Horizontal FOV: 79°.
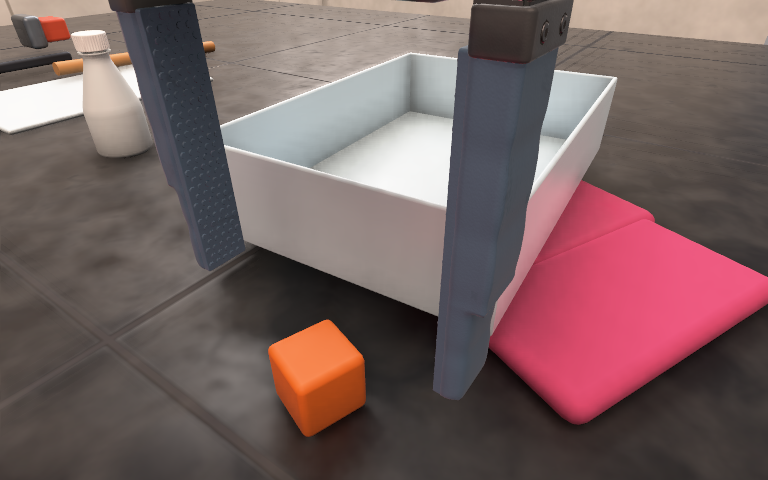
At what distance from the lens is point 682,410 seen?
0.812ft

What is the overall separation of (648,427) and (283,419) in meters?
0.190

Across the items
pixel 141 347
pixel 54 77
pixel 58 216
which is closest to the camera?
pixel 141 347

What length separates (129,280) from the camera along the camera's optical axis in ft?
1.130

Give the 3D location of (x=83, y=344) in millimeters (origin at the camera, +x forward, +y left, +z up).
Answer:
(291, 188, -66)

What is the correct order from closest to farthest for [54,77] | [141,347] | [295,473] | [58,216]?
[295,473] → [141,347] → [58,216] → [54,77]

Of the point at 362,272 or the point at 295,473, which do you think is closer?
the point at 295,473

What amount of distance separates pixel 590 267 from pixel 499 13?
26.3 centimetres

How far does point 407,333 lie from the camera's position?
11.68 inches

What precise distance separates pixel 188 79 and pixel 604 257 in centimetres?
28.7

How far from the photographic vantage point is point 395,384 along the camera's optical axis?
26.3cm

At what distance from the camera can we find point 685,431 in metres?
0.237

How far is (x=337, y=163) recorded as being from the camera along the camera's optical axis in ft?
1.478

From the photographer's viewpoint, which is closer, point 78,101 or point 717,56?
point 78,101

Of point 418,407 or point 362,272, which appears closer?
point 418,407

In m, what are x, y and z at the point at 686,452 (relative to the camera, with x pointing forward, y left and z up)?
(0.227, -0.148, -0.104)

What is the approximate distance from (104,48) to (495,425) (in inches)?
20.64

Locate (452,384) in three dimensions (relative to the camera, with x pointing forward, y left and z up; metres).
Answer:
(0.163, -0.024, -0.051)

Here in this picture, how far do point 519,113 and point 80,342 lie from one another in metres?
0.304

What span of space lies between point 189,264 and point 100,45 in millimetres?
292

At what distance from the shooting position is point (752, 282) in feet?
1.003

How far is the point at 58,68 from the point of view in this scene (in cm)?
78.9

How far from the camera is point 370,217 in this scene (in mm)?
266
